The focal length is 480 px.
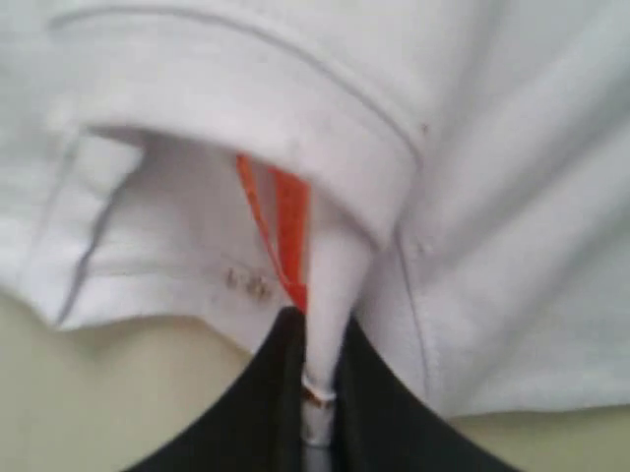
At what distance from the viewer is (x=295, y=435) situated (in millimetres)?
67

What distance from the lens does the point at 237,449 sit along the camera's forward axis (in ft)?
0.205

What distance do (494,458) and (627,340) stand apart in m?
0.100

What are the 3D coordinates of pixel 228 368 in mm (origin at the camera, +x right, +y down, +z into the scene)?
(-31, 56, 178)

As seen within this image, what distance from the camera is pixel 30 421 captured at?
215mm

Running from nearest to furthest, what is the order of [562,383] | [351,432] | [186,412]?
1. [351,432]
2. [562,383]
3. [186,412]

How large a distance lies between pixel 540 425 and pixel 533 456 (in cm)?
1.3

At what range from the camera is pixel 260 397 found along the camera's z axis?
0.077m

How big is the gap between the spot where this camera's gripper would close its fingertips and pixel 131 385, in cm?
11.0

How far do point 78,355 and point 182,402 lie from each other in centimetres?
4.6

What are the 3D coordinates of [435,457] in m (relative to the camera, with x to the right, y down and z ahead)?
(0.015, 0.030, 0.061)

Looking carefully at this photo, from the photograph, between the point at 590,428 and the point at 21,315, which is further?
the point at 21,315

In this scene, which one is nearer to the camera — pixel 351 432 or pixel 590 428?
pixel 351 432

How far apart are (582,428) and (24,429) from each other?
22.4 cm

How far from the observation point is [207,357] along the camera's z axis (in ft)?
0.586

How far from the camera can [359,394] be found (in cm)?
7.8

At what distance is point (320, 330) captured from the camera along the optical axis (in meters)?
0.102

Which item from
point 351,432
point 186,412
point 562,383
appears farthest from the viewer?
point 186,412

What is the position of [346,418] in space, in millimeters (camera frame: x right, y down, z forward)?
(5, 30, 72)

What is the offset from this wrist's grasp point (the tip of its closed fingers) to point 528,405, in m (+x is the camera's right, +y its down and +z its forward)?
(0.062, 0.024, 0.024)

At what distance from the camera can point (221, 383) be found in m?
0.181

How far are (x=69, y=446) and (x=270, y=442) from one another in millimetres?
194

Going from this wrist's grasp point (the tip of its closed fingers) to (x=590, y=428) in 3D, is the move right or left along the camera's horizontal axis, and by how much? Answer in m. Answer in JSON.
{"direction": "right", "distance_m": 0.083}

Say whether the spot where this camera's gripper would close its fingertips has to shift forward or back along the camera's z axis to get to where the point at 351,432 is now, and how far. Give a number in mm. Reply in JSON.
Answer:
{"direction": "back", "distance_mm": 52}

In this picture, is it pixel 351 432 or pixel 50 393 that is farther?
pixel 50 393

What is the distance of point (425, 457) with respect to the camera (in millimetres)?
61
